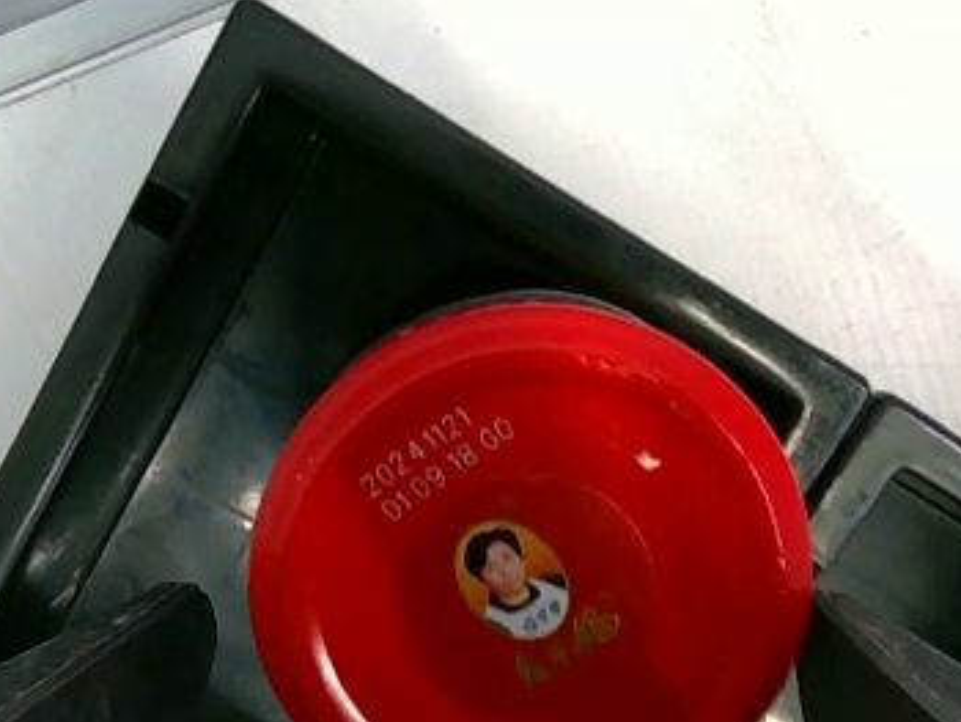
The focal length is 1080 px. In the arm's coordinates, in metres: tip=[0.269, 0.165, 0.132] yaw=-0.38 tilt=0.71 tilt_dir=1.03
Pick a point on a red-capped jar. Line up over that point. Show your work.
Red-capped jar: at (531, 605)
Spot straight below the gripper: (498, 612)
Error right in the image ≈ 0.002 m
Error up in the image ≈ 0.009 m
Image right, in the arm's axes = (cos(yaw), sin(yaw)) = (cos(-0.38), sin(-0.38)) = (0.929, -0.371)
Image up, in the arm's axes = (-sin(yaw), cos(yaw)) = (0.371, 0.929)
Move = error right × image right + error up × image up = 0.002 × (0.929, -0.371) + 0.009 × (0.371, 0.929) = (0.005, 0.008) m
Target = tip + move = (0.269, 0.165) + (0.005, 0.008) = (0.274, 0.173) m
Length of the move = √(0.005² + 0.008²) = 0.009 m
Lined up before moving (within 0.02 m)? 0.009 < 0.02, so yes
